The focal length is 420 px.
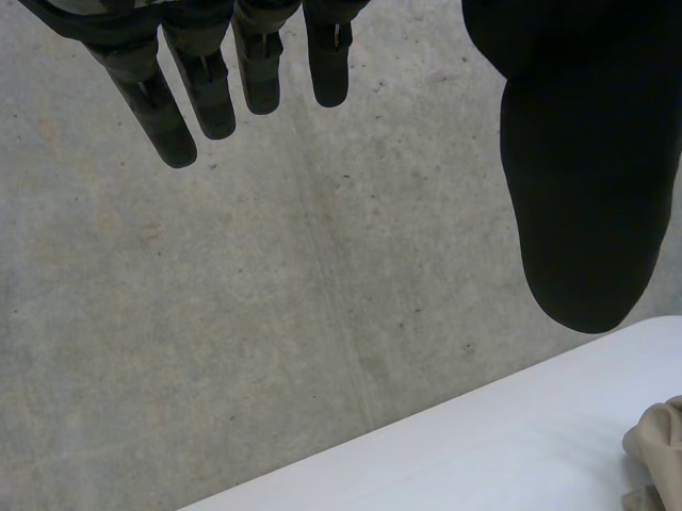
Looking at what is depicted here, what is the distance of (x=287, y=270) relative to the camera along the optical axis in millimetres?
680

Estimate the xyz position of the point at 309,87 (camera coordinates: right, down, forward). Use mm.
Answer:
(-55, -291, 708)

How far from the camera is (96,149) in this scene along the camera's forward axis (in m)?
0.614

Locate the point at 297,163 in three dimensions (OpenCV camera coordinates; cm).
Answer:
(-7.3, -15.9, 69.5)

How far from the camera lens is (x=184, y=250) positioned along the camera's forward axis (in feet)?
2.108

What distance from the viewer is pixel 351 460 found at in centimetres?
62.0

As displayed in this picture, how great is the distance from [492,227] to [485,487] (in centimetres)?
45.2

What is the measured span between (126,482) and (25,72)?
61.2 centimetres

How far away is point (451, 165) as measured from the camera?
0.766 meters

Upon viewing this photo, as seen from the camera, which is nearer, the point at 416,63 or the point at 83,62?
the point at 83,62

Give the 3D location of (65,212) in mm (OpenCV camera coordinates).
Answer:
(-402, -68, 603)

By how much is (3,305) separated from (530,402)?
78.8 cm

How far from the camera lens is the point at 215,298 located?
2.131 feet

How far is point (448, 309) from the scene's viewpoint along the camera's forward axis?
0.747 metres

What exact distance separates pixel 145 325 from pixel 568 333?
0.756m

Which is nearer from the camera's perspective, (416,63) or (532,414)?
(532,414)

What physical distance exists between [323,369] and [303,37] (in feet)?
1.842

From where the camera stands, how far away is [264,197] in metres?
0.678

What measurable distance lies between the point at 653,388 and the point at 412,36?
695mm

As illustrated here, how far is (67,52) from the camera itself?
594 millimetres
